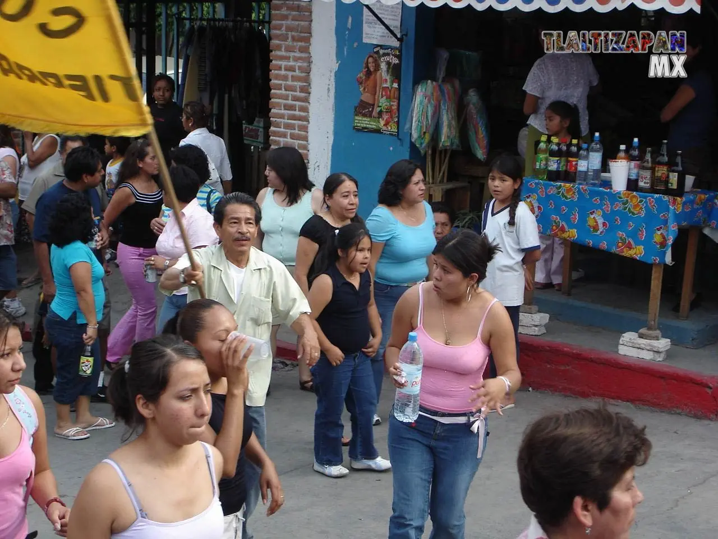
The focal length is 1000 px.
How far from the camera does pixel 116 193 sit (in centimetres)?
780

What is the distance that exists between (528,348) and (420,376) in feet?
11.8

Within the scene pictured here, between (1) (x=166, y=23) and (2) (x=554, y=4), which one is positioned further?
(1) (x=166, y=23)

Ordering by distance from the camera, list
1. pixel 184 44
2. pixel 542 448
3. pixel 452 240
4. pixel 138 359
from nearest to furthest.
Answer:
pixel 542 448, pixel 138 359, pixel 452 240, pixel 184 44

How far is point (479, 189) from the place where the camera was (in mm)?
9695

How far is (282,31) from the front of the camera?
9.97m

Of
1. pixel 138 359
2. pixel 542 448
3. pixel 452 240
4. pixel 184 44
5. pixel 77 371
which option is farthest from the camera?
pixel 184 44

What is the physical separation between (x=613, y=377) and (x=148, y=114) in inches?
194

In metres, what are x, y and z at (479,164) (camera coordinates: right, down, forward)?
(1.15, -1.00, 9.50)

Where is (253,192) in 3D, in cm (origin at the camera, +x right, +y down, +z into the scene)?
(-131, -96, 1238)

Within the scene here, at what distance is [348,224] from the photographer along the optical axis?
604 cm

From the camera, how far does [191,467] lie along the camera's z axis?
127 inches

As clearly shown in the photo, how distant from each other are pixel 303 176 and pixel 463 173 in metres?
2.45

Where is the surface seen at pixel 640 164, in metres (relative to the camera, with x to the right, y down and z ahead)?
(2.11, -0.79, 7.48)

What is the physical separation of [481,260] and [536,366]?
357cm

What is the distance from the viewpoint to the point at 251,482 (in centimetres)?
426

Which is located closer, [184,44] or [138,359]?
[138,359]

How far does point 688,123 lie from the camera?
27.5 feet

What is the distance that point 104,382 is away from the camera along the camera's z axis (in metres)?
8.07

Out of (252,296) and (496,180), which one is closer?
(252,296)

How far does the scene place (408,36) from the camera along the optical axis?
8977 mm

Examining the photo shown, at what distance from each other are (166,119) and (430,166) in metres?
3.66

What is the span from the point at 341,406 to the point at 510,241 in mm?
1882
